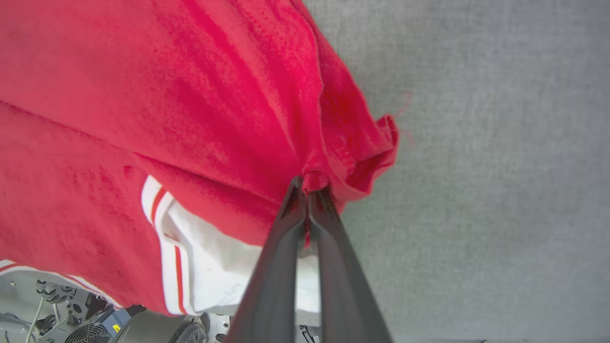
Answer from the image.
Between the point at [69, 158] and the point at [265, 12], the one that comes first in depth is the point at [265, 12].
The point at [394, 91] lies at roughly 11 centimetres from the camera.
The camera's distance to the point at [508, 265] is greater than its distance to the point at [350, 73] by 2 centimetres.
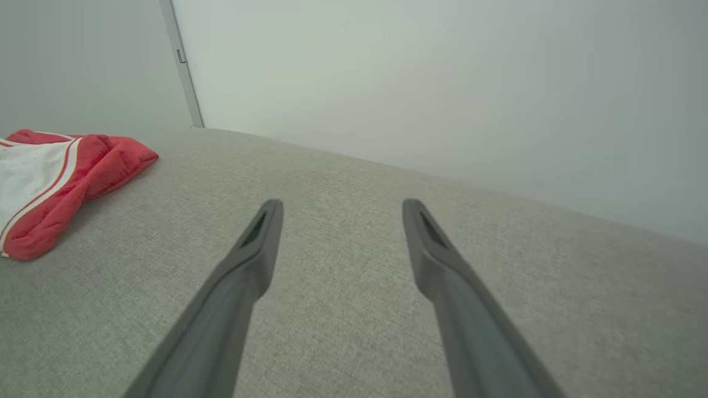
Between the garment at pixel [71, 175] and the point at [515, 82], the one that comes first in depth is the garment at pixel [71, 175].
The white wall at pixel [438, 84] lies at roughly 50 centimetres from the camera.
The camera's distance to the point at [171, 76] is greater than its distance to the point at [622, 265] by 55 centimetres.
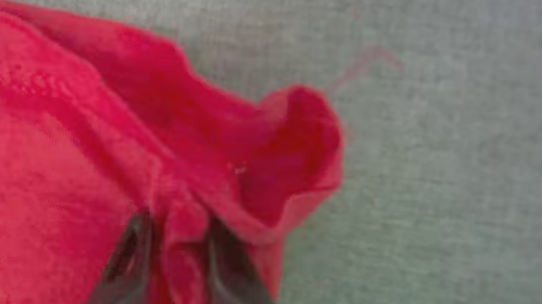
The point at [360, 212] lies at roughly 12 centimetres from the camera.
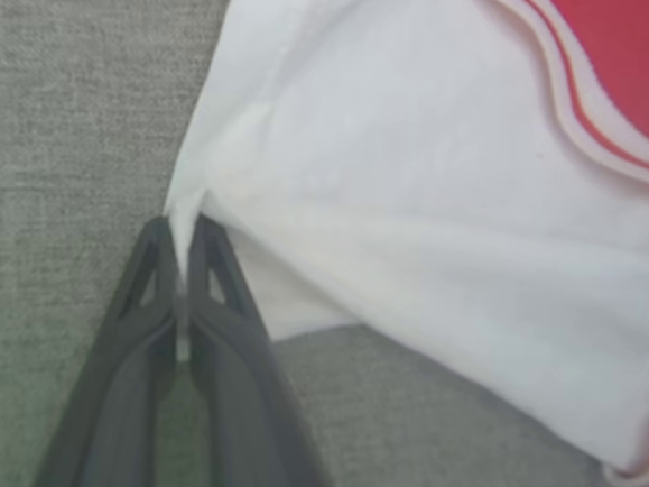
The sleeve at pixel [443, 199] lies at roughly 12 centimetres from the camera.
